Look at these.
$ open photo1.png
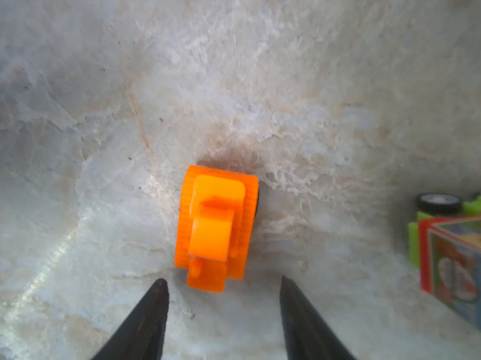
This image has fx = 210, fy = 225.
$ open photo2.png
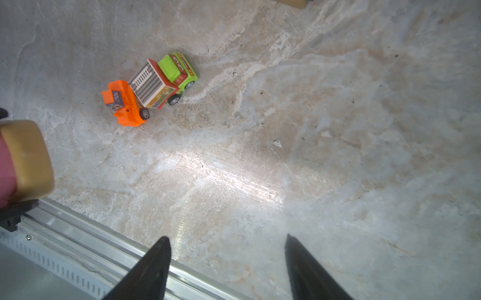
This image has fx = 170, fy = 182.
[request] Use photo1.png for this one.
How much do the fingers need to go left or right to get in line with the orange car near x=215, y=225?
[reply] 0.2 cm to the left
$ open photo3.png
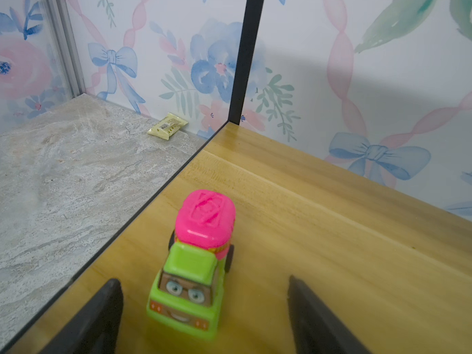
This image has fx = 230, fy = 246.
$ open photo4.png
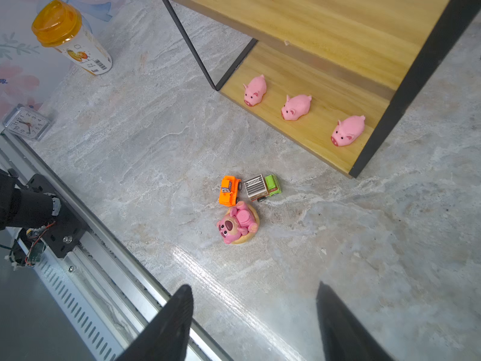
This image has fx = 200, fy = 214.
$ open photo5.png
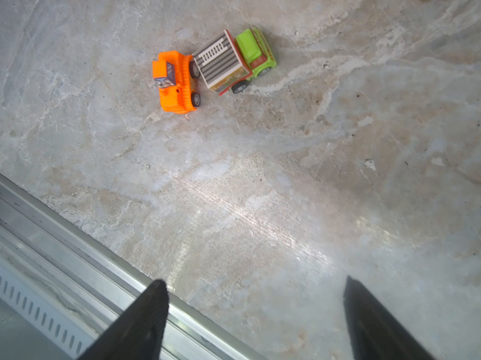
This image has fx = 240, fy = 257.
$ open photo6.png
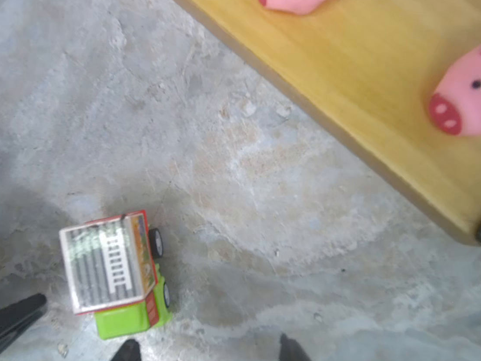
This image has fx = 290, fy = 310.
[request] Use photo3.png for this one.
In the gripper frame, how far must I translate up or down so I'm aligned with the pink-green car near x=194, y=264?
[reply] 1.5 cm up
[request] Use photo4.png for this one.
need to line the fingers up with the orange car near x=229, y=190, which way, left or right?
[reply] left
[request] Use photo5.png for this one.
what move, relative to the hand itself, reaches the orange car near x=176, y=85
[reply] 5.9 cm to the left / 4.9 cm up / 12.9 cm forward
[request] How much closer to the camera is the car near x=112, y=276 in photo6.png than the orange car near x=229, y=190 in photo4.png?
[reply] 20.6 cm
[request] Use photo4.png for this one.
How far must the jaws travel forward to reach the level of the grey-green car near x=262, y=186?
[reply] ~19.4 cm
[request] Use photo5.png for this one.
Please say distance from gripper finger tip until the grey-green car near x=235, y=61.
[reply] ~12.7 cm
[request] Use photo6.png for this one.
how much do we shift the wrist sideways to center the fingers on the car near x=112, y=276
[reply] 3.3 cm to the left
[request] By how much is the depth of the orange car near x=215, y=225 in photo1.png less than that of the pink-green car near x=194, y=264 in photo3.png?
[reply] 2.1 cm
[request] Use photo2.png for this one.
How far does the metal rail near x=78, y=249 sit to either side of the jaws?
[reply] 23.7 cm to the left
